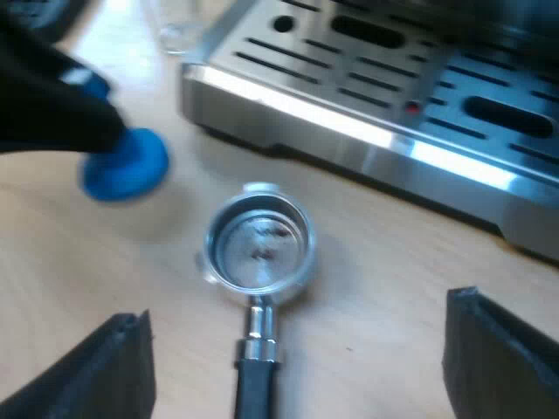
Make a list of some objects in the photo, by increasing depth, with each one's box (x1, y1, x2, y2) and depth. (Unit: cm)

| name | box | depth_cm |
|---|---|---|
| black plastic object | [0, 312, 155, 419] | 8.8 |
| black plastic object | [443, 288, 559, 419] | 8.9 |
| black plastic object | [234, 360, 277, 419] | 26.7 |
| silver espresso machine | [182, 0, 559, 260] | 33.2 |
| clear glass | [150, 0, 204, 54] | 42.6 |

